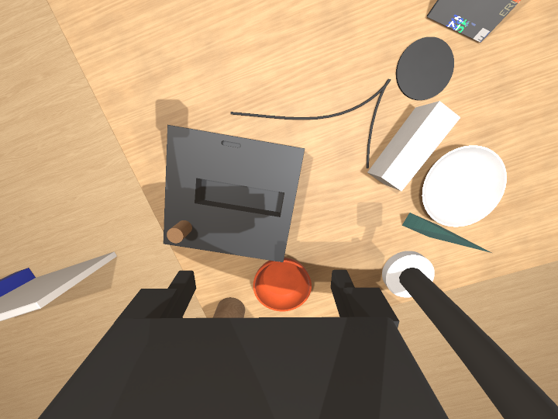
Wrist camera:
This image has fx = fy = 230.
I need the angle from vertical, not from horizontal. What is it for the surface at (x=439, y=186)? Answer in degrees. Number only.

90

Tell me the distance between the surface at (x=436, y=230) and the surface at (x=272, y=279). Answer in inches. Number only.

11.4

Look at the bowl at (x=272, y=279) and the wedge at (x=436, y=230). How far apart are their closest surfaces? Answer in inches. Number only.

7.6

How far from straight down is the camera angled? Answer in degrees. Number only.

16

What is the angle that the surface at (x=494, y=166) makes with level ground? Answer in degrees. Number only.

50

